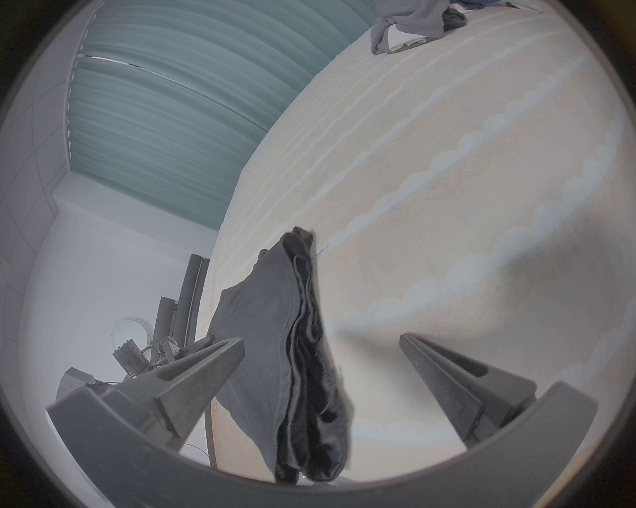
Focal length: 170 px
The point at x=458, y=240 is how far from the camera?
approx. 3.1 in
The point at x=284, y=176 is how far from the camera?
approx. 13.0 in
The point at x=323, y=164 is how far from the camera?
approx. 8.7 in
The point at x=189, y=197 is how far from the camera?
approx. 67.5 in
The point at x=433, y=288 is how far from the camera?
approx. 3.3 in
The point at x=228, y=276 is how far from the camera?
approx. 16.1 in
